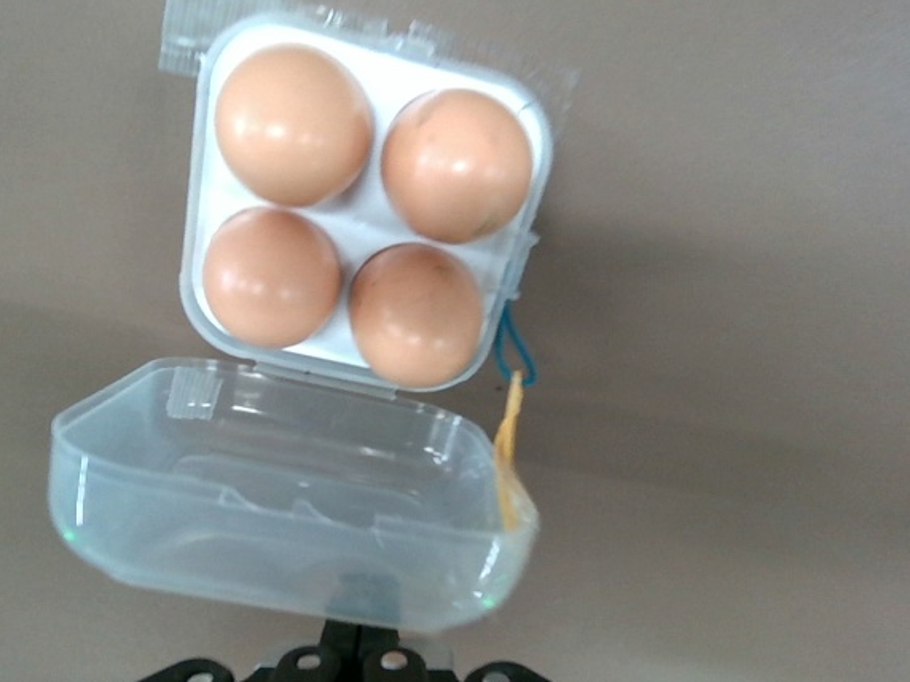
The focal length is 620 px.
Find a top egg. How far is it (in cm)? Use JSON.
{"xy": [294, 118], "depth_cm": 16.2}
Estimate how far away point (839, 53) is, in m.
0.197
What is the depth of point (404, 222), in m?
0.177
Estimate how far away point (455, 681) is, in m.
0.120
